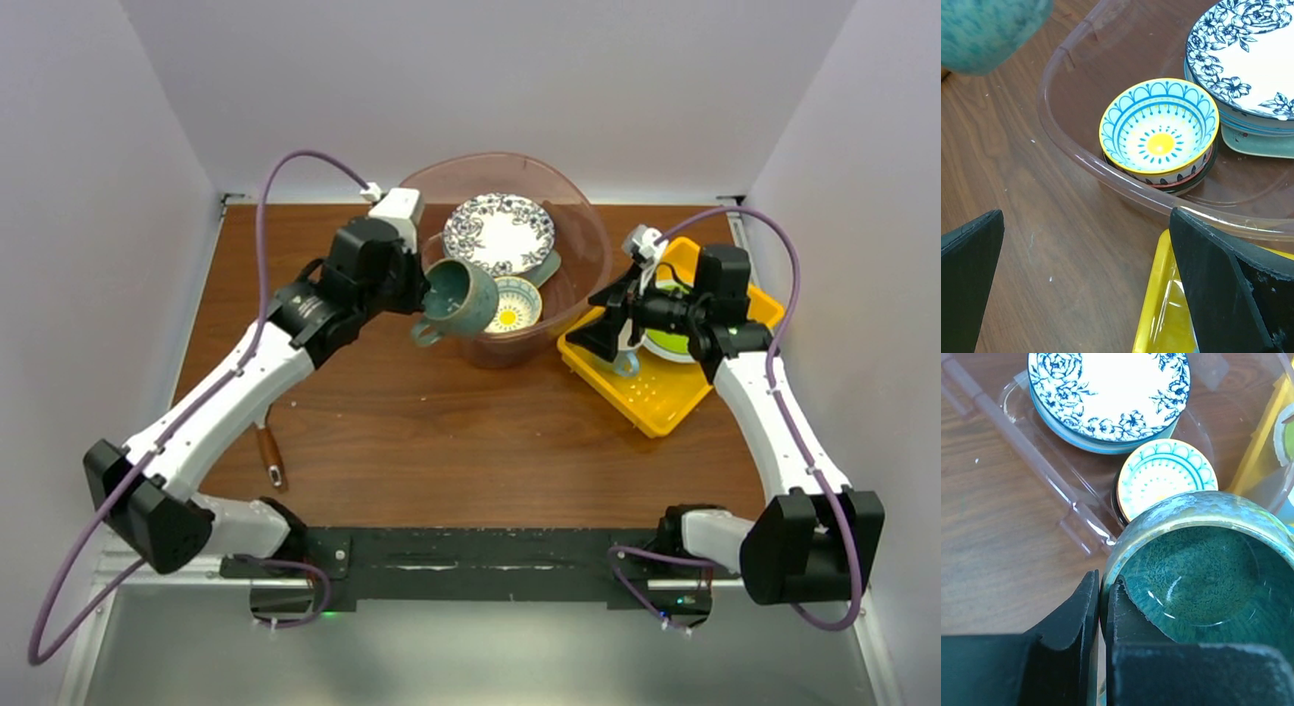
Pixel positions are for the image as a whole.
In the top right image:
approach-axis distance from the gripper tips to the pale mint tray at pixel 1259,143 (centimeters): 16.8
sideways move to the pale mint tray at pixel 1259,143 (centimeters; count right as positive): 20.3
